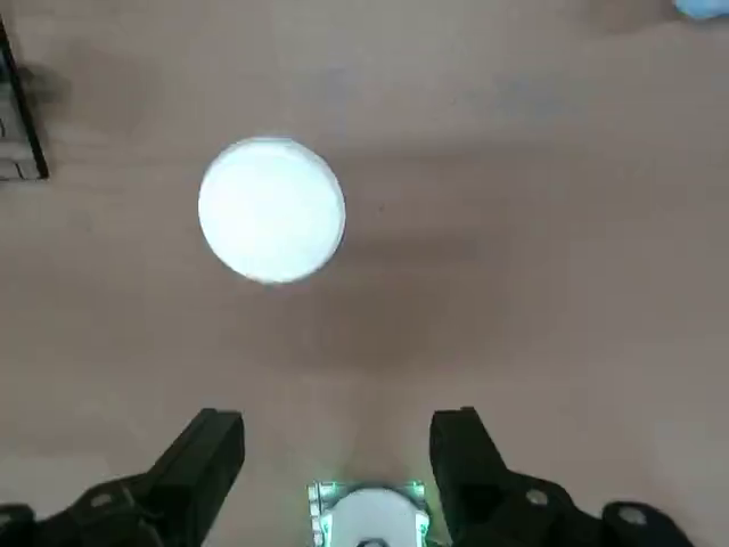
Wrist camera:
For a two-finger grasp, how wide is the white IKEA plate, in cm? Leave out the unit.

17.8

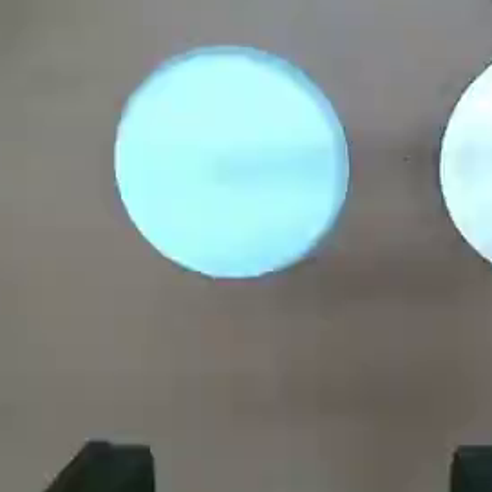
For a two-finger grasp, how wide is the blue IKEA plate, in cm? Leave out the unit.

17.4

